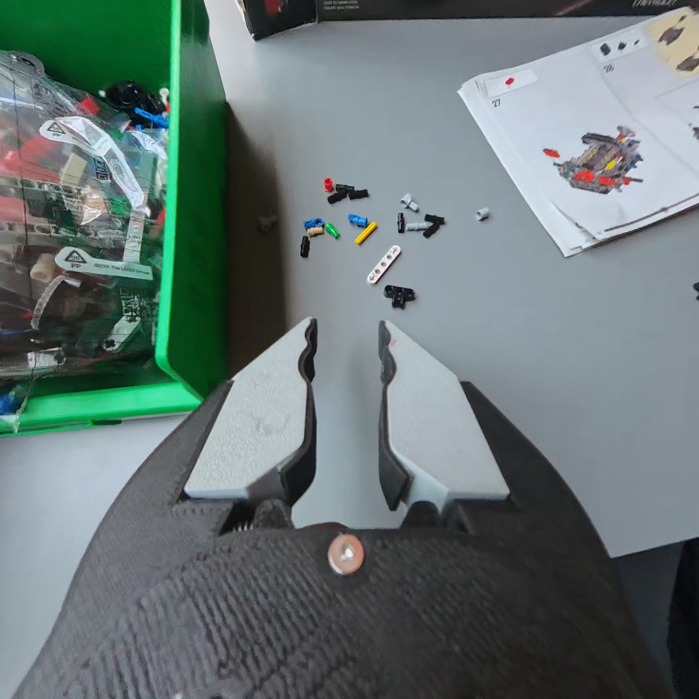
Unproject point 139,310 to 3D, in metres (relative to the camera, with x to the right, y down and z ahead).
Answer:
(-0.115, -0.021, 0.160)

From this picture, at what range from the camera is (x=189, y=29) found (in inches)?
6.65

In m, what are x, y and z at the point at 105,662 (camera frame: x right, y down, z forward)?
(-0.032, 0.042, 0.039)

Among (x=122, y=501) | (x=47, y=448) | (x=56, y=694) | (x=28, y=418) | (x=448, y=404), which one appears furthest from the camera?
(x=47, y=448)

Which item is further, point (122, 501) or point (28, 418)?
point (28, 418)

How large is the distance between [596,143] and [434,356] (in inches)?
9.99

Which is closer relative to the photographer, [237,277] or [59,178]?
[59,178]

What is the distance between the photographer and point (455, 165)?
26.0 centimetres

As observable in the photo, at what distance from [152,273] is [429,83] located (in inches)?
11.96

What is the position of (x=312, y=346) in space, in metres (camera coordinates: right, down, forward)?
(-0.015, -0.001, 0.120)

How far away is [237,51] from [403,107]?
0.556 feet

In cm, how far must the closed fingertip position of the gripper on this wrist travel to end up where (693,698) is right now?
46.0

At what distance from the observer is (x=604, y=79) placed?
0.281m

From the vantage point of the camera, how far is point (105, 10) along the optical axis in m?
0.207

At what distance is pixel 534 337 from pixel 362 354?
13.4 cm

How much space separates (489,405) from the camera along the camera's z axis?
0.085m

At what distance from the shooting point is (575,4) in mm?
299

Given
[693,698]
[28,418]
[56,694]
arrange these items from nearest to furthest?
[56,694]
[28,418]
[693,698]

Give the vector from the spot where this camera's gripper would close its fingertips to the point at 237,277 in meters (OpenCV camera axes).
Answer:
(-0.087, -0.041, 0.077)

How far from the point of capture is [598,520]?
198 millimetres

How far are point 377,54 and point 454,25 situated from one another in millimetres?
91

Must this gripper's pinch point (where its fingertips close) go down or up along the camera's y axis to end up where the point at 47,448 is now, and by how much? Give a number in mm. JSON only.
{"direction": "down", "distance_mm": 81}

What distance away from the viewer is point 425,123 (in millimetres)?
269

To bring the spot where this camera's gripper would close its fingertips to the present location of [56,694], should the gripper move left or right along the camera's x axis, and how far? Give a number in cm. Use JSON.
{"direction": "left", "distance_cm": 3.8}

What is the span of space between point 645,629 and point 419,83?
1.888 ft

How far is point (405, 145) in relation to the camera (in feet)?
0.864

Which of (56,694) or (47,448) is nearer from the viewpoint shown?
(56,694)
